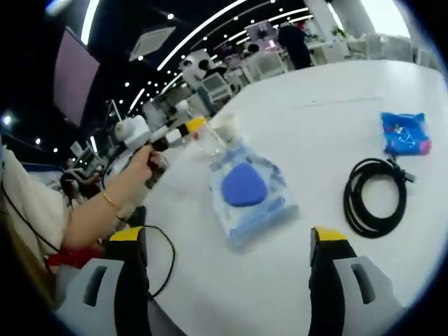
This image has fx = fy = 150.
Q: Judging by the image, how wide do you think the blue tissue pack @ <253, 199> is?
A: I'd put it at 12.8 centimeters.
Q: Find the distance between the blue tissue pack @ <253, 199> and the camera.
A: Roughly 22.2 centimeters from the viewpoint.
